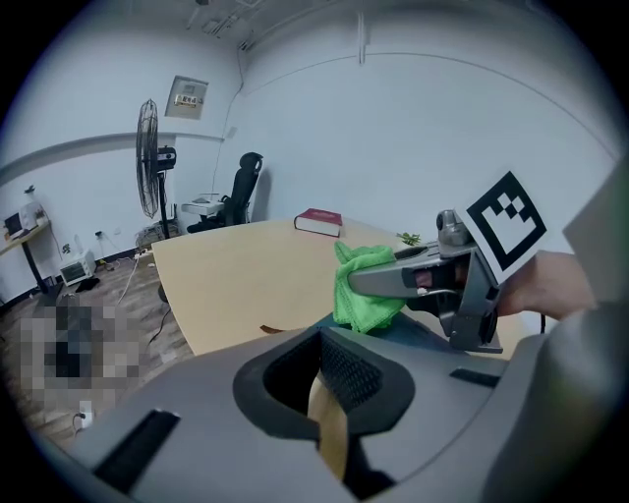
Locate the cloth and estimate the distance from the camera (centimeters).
366,307, 15 cm
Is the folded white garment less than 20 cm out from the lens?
I don't see the folded white garment anywhere in the frame.
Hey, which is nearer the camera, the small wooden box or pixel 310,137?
The camera can't see the small wooden box from here.
